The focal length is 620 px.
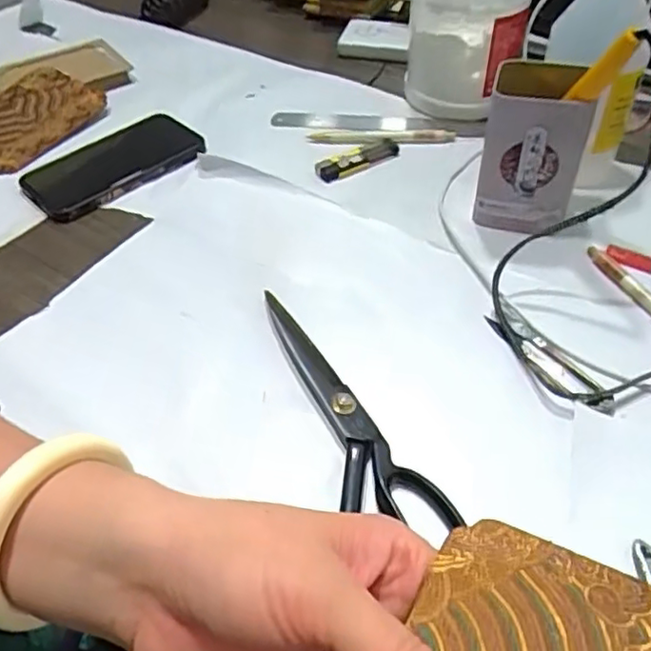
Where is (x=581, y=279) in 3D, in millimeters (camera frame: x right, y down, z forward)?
(201, -36, 490)

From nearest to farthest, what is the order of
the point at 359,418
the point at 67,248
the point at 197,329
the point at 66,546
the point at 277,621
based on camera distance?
the point at 277,621 → the point at 66,546 → the point at 359,418 → the point at 197,329 → the point at 67,248

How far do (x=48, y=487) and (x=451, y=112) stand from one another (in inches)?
20.82

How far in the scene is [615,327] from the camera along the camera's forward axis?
1.496 ft

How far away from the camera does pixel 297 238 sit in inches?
20.44

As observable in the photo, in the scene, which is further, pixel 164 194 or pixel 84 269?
pixel 164 194

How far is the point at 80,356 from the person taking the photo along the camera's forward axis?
0.45 metres

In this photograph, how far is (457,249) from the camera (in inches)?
20.59

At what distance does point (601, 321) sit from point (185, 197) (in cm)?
36.1

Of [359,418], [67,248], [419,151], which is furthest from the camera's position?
[419,151]

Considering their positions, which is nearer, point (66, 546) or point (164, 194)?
point (66, 546)

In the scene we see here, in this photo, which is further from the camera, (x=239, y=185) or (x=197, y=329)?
(x=239, y=185)

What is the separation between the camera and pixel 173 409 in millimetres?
436

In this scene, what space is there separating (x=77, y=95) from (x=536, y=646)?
66.7 centimetres

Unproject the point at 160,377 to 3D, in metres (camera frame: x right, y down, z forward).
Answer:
(-0.119, 0.037, 0.450)

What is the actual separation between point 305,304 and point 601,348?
0.22 m

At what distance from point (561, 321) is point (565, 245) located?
9.6 cm

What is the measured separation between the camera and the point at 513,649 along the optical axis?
0.19 m

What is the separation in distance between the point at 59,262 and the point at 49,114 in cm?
21.2

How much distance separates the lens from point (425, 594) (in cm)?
21.0

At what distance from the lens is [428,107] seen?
2.125 ft

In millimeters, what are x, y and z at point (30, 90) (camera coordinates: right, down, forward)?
(-312, -248, 661)

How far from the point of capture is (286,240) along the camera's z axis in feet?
1.70
